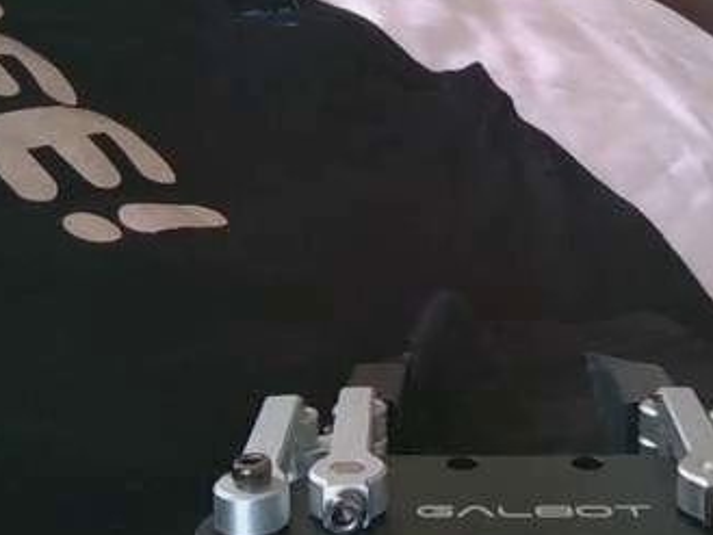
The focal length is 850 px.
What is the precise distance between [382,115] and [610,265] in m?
0.110

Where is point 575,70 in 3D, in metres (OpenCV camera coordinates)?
(0.149, -0.134, 0.557)

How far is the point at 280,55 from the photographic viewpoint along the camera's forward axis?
35.2 centimetres

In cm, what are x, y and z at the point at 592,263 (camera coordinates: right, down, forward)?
(9.0, -0.2, 31.5)

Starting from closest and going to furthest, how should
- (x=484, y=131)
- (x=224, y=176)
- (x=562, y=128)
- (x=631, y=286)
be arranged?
(x=224, y=176) → (x=631, y=286) → (x=484, y=131) → (x=562, y=128)

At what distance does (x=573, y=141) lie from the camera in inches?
16.47

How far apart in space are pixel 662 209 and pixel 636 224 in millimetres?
61

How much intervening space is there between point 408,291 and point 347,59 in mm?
153

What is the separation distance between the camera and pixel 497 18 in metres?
0.612

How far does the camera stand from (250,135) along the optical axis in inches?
11.49

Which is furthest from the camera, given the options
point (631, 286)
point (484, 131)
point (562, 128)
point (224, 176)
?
point (562, 128)

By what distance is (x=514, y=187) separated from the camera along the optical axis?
33.7 cm

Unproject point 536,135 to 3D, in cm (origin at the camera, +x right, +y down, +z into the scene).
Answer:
(8.1, -6.0, 37.6)

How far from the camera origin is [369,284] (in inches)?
9.80

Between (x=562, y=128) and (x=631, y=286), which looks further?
(x=562, y=128)

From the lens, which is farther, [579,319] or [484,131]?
[484,131]

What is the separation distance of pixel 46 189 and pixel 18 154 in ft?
0.044

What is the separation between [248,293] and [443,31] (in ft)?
1.058

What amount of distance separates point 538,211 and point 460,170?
35 mm

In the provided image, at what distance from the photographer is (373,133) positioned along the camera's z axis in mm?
333

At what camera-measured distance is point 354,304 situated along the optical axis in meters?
0.238

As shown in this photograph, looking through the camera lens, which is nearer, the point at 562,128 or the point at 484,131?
the point at 484,131

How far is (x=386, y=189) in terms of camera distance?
29.9cm
